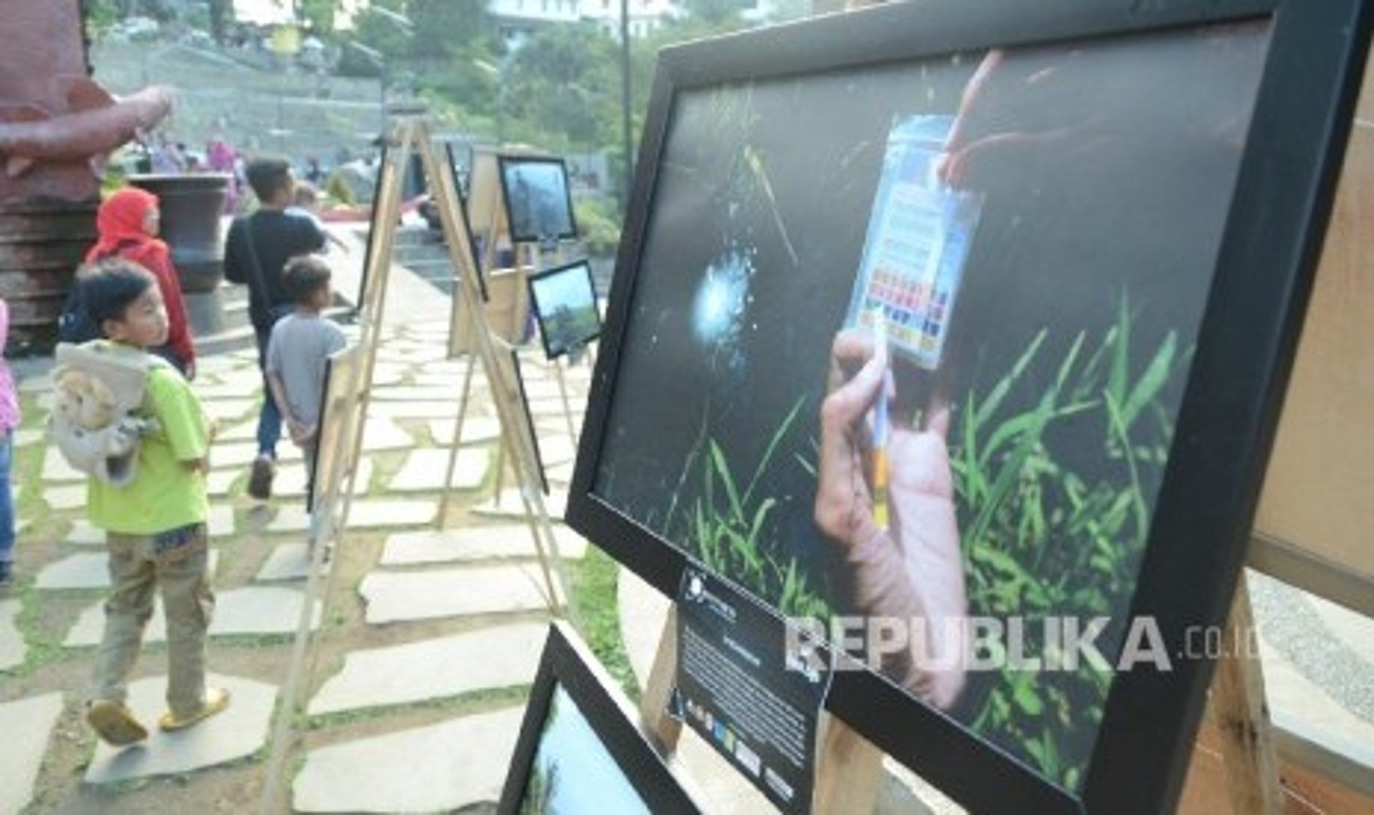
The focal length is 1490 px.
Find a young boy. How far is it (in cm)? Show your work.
Position in the image: (149, 521)
Edge pixels: (137, 267), (166, 727)
Size in the image = sqrt((166 - 137)^2 + (727 - 267)^2) = 461 px
True size ≈ 113.4 cm
Distance from the camera = focal length * true size / size in the image = 1490 * 113.4 / 461 = 366.5 cm
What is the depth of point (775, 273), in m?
1.832
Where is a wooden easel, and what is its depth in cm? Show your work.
Position in the image: (494, 367)
Edge pixels: (424, 125), (571, 615)
Size in the image = sqrt((571 - 424)^2 + (615 - 125)^2) = 512 px
True size ≈ 139.5 cm
Distance from the camera = focal length * true size / size in the image = 1490 * 139.5 / 512 = 406.0 cm
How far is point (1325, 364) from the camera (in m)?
1.960
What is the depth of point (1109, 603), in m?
1.478
